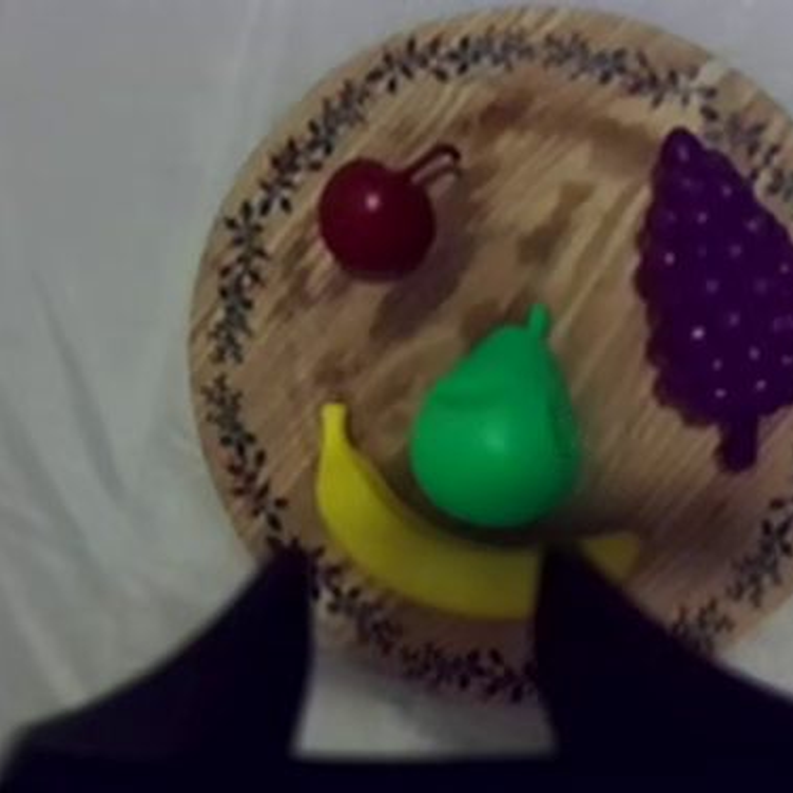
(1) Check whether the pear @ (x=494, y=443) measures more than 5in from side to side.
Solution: No.
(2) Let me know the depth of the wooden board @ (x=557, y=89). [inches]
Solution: 13.8in.
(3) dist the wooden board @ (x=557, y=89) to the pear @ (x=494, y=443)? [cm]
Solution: 16.9cm.
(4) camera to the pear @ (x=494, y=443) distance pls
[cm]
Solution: 31.1cm.
